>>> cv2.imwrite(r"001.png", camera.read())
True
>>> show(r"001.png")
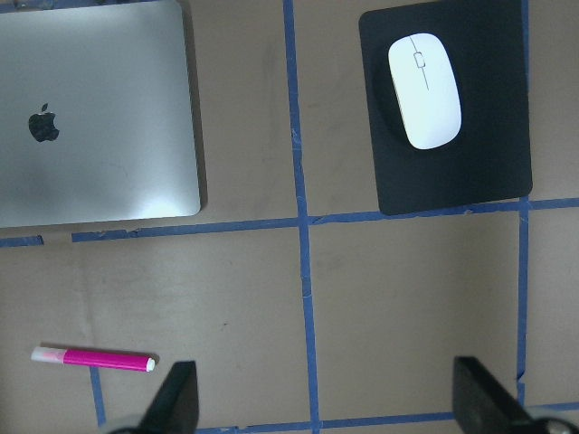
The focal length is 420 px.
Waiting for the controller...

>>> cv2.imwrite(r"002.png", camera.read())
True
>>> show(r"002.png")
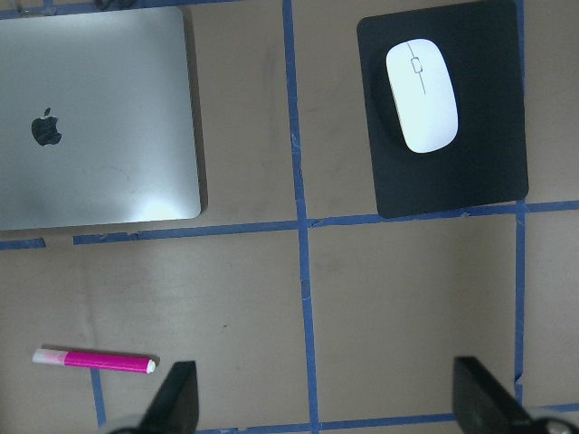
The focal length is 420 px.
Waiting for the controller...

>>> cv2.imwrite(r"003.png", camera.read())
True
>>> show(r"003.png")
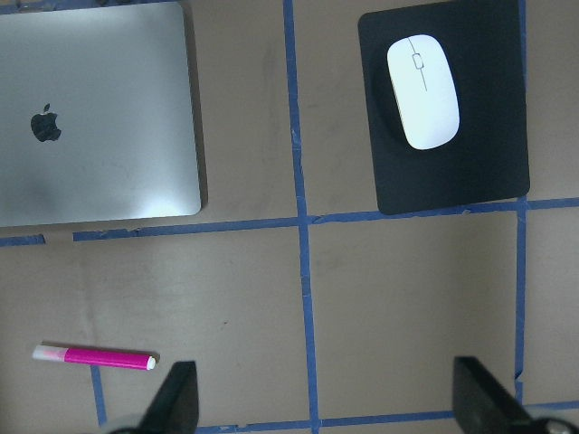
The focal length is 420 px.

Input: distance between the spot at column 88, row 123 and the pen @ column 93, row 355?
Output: Roughly 255mm
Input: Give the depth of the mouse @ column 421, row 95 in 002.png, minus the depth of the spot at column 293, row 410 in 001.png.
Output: -71mm
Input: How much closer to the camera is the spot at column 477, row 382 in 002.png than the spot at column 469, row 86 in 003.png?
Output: 308mm
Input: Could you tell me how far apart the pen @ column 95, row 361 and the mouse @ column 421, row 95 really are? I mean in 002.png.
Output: Roughly 450mm
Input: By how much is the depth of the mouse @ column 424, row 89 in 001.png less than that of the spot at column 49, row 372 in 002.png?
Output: 71mm
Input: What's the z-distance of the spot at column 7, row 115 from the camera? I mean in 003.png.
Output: Roughly 430mm
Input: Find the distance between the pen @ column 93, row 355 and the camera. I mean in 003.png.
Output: Roughly 466mm
